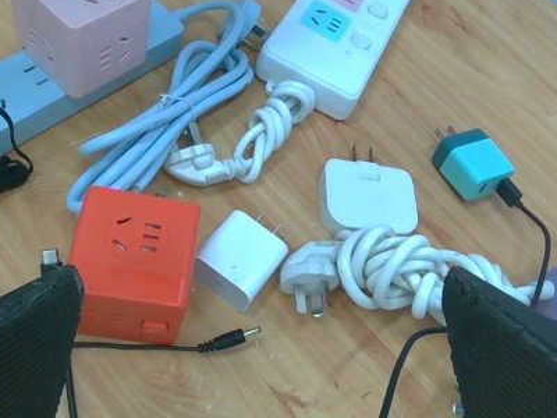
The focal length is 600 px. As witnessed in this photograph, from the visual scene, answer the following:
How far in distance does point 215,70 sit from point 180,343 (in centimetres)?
19.9

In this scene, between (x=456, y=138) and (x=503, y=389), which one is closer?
(x=503, y=389)

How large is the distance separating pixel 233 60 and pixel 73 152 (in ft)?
0.443

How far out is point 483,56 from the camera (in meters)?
0.538

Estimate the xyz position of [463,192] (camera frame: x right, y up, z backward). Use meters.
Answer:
(0.135, 0.012, -0.435)

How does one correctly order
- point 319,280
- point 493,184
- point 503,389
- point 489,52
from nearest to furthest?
1. point 503,389
2. point 319,280
3. point 493,184
4. point 489,52

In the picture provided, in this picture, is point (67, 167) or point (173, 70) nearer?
point (67, 167)

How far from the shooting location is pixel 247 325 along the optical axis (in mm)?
352

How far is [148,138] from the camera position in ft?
1.146

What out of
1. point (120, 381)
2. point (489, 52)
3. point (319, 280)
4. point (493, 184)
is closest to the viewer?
point (120, 381)

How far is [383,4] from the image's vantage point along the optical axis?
1.603 ft

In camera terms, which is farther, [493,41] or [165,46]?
[493,41]

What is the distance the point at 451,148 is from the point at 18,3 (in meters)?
0.299

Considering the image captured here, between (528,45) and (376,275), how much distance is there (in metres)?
0.346

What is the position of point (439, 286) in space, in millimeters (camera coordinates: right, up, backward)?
(94, -45, -348)

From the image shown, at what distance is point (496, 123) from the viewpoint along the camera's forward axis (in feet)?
1.634

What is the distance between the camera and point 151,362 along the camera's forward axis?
327 mm

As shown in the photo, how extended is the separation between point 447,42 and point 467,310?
0.454m

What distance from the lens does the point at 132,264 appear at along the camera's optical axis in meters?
0.289

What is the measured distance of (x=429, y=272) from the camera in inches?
13.54

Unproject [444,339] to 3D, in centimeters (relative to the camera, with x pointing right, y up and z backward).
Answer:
(10.6, -8.3, -38.1)

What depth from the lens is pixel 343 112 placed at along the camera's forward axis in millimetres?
438

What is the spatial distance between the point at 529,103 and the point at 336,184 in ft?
0.758
